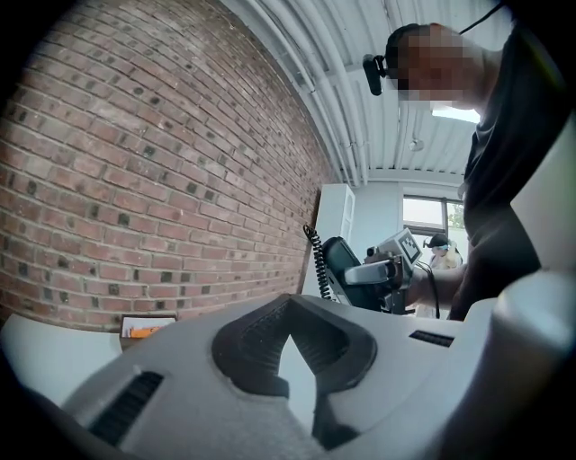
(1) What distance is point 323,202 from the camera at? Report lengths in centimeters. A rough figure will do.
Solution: 136 centimeters
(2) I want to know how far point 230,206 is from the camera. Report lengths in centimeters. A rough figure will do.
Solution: 62 centimeters
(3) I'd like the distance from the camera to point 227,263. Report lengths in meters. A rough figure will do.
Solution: 0.63 meters
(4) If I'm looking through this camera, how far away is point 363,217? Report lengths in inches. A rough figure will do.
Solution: 86 inches
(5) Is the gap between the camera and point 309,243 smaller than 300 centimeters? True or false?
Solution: true
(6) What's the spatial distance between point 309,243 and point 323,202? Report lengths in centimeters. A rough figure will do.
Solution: 45 centimeters
